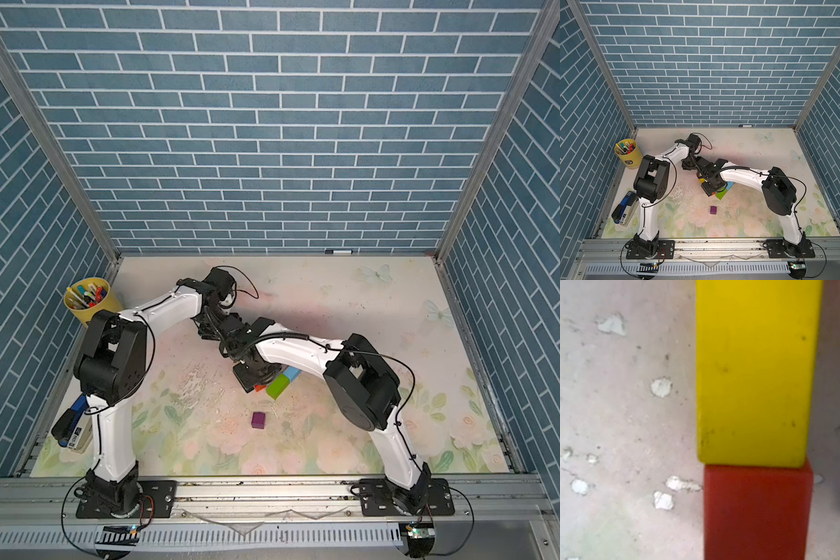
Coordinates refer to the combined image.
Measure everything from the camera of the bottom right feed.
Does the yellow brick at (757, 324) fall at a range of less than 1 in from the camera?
no

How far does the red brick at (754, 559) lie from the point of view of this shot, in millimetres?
~86 mm

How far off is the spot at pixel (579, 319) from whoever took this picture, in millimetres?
~102 mm

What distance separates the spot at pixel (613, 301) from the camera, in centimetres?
~9.9 cm

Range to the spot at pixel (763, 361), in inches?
~2.8 in

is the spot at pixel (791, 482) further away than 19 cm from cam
no

